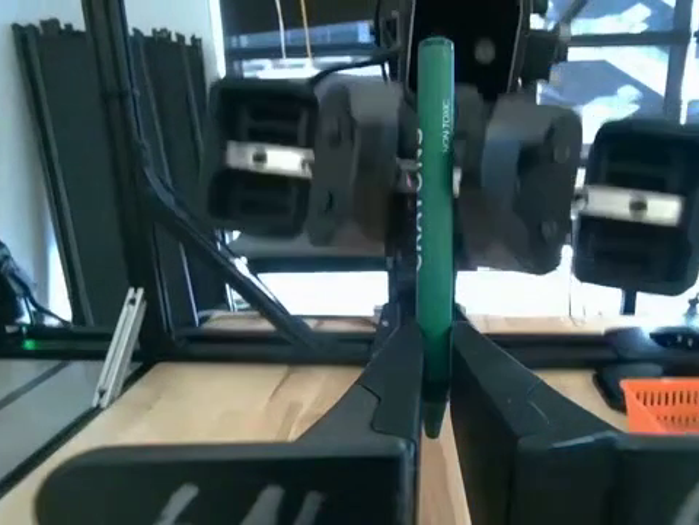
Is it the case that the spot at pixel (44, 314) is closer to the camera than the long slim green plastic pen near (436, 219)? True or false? False.
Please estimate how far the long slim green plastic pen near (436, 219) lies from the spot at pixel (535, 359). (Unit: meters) Around 0.551 meters, point to point.
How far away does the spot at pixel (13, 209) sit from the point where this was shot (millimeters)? Its depth is about 2591 millimeters.
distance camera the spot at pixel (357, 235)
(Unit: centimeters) It's about 18.3 centimeters away.
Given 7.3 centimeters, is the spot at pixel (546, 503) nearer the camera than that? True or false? True.
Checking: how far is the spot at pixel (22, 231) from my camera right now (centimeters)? That's 263.4 centimeters.
